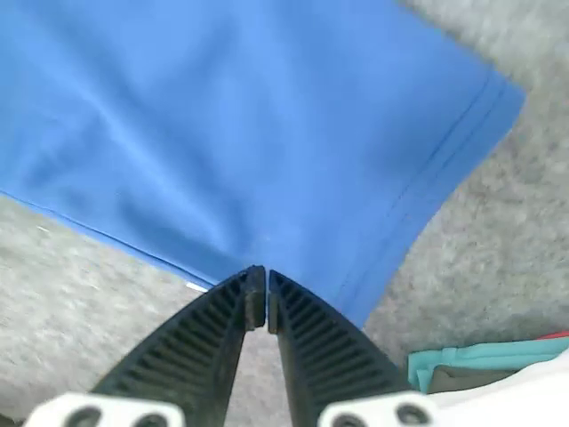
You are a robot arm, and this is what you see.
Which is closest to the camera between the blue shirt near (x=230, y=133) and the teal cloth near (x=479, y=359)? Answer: blue shirt
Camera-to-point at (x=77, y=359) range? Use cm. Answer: 24.7
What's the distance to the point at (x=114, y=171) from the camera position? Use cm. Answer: 19.3
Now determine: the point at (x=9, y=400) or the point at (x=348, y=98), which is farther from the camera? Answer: point at (x=9, y=400)
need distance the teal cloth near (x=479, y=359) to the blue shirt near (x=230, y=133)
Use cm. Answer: 18.2
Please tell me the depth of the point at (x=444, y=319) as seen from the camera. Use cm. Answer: 23.0
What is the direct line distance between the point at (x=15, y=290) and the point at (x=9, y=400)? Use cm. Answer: 9.7
